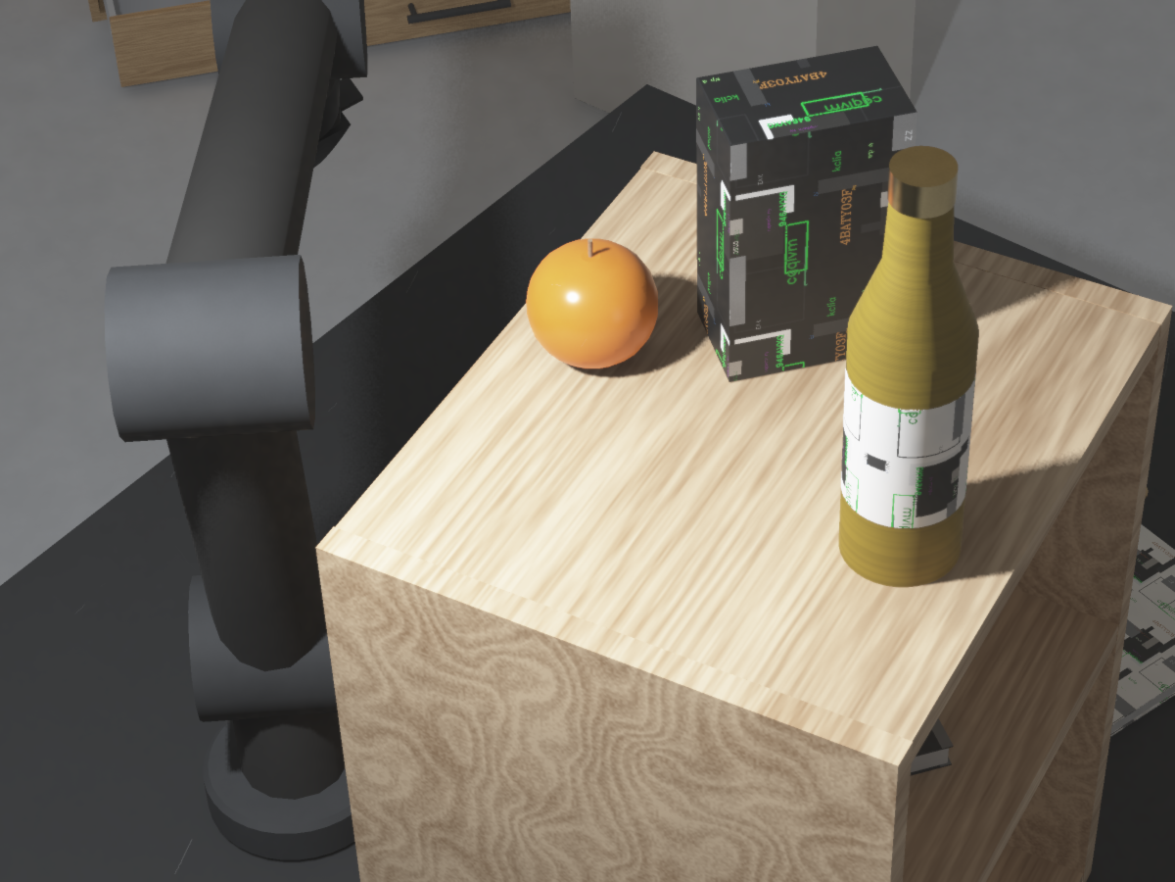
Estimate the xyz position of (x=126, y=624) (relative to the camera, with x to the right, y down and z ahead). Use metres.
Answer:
(-0.332, 0.132, 2.022)

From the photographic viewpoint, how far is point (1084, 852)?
1.796 m

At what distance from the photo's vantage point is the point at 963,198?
3358mm

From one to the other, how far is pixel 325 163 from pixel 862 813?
2245 millimetres

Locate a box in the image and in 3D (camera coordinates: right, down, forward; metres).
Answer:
[793,204], at (0.103, -0.118, 1.403)

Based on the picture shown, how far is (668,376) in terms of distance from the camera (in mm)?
1478

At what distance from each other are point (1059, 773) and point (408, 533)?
0.554 meters

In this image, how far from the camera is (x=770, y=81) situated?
1.406 m

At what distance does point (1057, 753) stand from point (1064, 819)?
0.060 m

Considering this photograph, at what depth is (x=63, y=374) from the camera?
3.169 m

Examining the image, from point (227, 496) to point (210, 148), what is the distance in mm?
237

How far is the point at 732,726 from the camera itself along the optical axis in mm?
1316

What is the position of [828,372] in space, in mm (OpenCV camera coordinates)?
(127, -36, 1476)

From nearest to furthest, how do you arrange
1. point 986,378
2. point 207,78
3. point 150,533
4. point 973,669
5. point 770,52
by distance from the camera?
point 986,378 → point 973,669 → point 150,533 → point 770,52 → point 207,78

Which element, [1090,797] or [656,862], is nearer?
[656,862]

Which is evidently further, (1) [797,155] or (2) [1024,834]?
(2) [1024,834]

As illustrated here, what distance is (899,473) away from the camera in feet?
4.293

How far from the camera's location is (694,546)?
4.540ft
